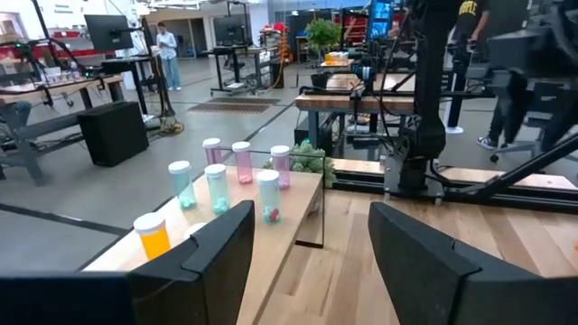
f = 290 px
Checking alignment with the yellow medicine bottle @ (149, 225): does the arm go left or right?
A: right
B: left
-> B
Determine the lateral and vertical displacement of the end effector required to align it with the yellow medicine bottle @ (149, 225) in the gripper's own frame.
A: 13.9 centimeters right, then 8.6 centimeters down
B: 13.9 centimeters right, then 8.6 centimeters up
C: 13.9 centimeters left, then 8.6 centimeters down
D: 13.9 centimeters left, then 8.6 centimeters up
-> C
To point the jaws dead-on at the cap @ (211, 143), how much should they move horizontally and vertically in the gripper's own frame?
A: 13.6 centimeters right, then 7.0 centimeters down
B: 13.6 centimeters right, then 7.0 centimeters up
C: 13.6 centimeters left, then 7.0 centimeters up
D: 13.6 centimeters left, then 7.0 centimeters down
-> D
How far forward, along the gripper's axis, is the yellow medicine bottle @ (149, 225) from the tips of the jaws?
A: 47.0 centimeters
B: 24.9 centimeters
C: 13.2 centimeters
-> C
